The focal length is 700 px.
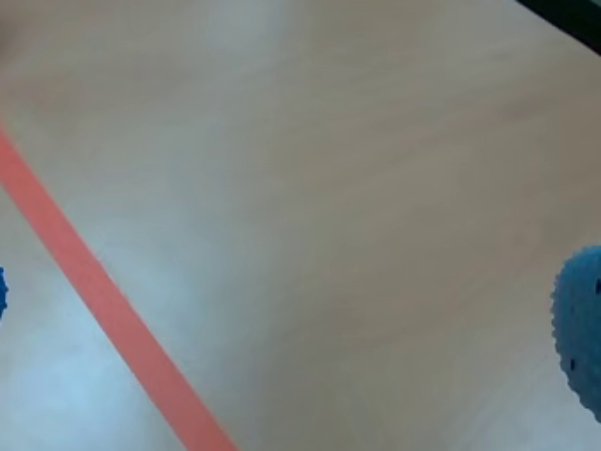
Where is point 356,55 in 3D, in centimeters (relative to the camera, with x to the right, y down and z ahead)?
(4.3, -13.4, 56.1)

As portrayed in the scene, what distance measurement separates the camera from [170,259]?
36.2 cm

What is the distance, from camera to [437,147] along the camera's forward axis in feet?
1.666

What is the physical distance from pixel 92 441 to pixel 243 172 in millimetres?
194

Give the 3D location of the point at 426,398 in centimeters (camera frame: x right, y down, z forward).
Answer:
(6.2, 8.7, 35.3)

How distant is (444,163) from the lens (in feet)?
1.630

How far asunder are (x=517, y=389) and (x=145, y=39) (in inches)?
12.91

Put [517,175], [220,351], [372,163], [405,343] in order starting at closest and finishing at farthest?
[220,351], [405,343], [372,163], [517,175]

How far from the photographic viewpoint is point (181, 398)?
1.016 ft

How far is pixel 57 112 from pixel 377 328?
8.91 inches

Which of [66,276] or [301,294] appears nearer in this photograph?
[66,276]

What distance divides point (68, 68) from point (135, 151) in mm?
84

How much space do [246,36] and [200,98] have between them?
9.3 centimetres

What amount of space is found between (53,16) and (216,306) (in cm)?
25.6

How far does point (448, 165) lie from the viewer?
1.630 ft

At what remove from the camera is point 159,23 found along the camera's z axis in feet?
1.645

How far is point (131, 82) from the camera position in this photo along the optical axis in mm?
448

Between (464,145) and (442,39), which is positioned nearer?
(464,145)

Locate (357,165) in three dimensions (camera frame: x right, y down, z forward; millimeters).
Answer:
(36, -39, 463)

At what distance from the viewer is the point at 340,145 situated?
0.472 meters

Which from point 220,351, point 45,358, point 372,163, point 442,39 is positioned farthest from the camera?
point 442,39

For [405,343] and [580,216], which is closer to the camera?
[405,343]

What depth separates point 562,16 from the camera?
884 millimetres
